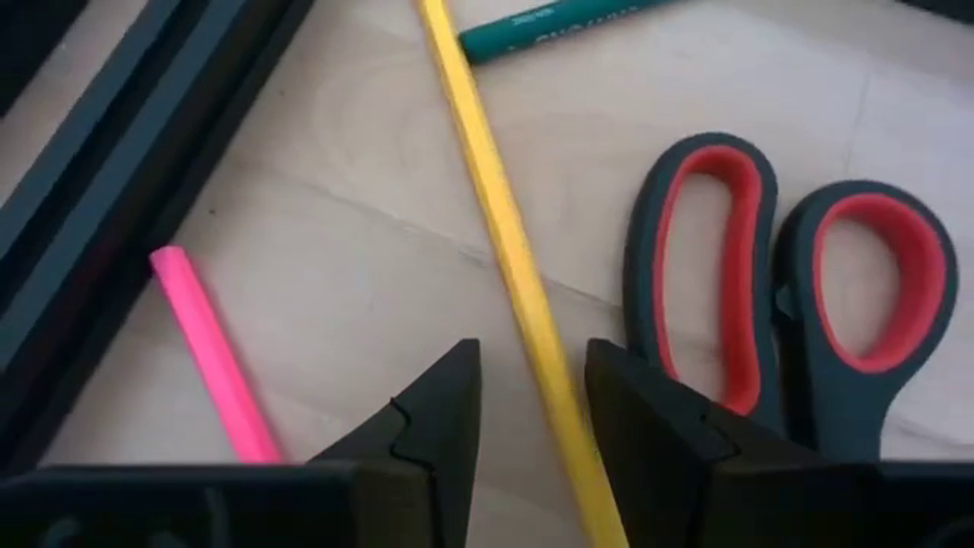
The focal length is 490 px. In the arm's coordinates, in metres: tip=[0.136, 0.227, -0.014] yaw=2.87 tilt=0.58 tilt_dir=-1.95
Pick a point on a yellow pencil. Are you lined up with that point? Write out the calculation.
Yellow pencil: at (502, 242)
Going straight down, the gripper lands at: (536, 364)
Error right in the picture: about -0.008 m
Error up in the picture: about 0.027 m
Picture right, in the arm's axes = (cos(yaw), sin(yaw)) = (cos(2.87), sin(2.87)) = (-0.963, 0.268)
Picture up, in the arm's axes = (-sin(yaw), cos(yaw)) = (-0.268, -0.963)
Move = error right * picture right + error up * picture up = -0.008 * (-0.963, 0.268) + 0.027 * (-0.268, -0.963) = (0.000, -0.028) m
Target = tip + move = (0.136, 0.227) + (0.000, -0.028) = (0.136, 0.199) m
Distance to move = sqrt(0.000^2 + (-0.028)^2) = 0.028 m
Lined up (within 0.02 m)? 0.028 >= 0.02, so no
